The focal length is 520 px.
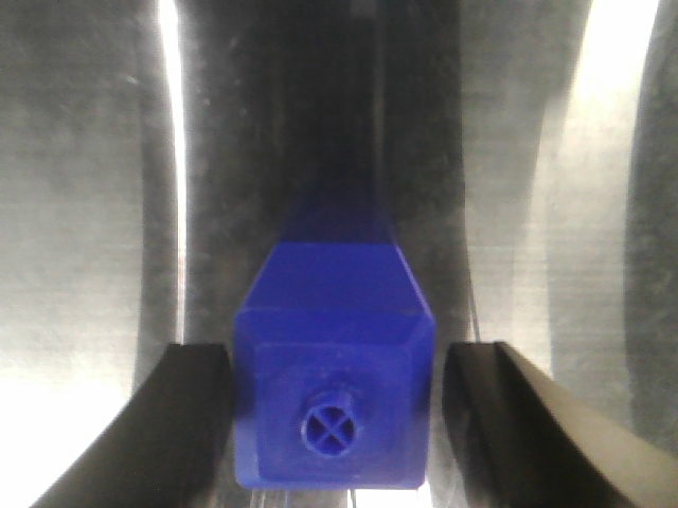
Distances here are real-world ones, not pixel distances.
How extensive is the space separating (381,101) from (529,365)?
0.342 feet

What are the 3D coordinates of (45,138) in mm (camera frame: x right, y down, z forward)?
(-97, -33, 176)

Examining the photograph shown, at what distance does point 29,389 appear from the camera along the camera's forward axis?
0.19 meters

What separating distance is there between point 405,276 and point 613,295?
87mm

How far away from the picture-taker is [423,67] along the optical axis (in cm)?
17.2

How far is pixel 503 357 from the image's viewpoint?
0.337 ft

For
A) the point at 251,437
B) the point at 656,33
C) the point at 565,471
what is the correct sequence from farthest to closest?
the point at 656,33
the point at 251,437
the point at 565,471

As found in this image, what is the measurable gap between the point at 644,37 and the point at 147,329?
0.635 ft

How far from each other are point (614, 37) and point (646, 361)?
113mm

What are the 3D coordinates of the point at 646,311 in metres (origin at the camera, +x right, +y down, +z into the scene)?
(0.109, 0.026, 0.187)

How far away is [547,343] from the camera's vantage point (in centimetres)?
18.9

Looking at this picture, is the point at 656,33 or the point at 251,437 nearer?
the point at 251,437

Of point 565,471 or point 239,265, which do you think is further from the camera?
point 239,265

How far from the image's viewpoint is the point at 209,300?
0.19m

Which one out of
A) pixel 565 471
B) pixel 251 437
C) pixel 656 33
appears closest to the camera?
pixel 565 471

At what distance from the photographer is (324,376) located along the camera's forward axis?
11.2 cm

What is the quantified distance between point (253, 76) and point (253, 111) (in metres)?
0.01

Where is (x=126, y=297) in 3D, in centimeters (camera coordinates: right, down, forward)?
(-7.5, 2.1, 18.6)

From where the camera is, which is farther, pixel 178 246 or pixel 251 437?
pixel 178 246

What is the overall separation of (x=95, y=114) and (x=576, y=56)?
15.8cm

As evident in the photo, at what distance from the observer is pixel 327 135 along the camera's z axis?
17.6 cm

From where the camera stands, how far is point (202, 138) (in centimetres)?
17.6

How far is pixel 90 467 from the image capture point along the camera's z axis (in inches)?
2.82
